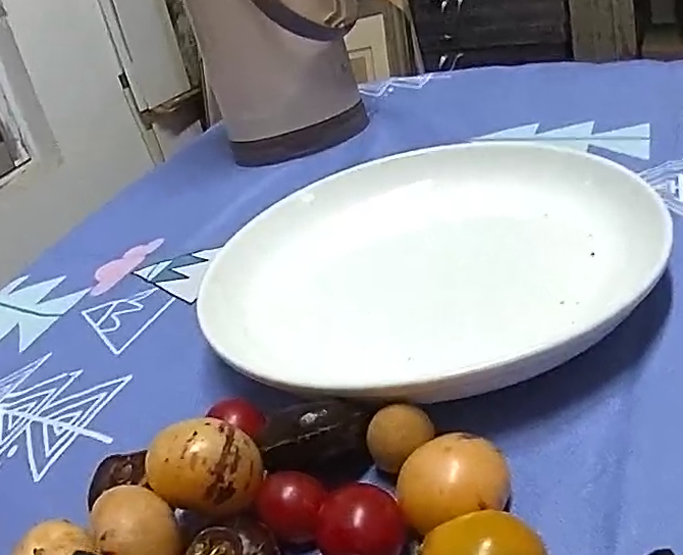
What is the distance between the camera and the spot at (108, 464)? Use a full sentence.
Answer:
In this image, the depth of the spot at (108, 464) is roughly 0.261 meters.
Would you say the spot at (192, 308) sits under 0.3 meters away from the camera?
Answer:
No.
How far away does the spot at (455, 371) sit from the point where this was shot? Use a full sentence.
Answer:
Looking through the camera, the spot at (455, 371) is about 0.225 meters away.
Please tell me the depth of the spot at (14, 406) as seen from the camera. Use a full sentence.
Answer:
The z-distance from the camera to the spot at (14, 406) is 0.373 meters.
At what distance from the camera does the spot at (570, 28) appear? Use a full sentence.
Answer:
The distance from the camera to the spot at (570, 28) is 1.370 meters.
